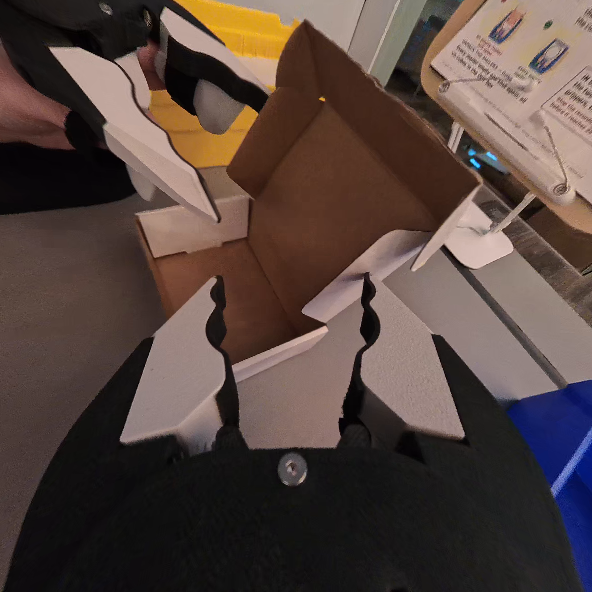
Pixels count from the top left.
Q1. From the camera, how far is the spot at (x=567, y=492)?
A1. 24.7 cm from the camera.

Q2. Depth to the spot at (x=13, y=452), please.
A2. I'd say 15.7 cm.

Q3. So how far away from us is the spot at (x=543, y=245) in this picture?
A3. Around 203.2 cm.

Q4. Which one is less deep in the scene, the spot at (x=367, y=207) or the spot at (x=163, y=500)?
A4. It looks like the spot at (x=163, y=500) is nearer.

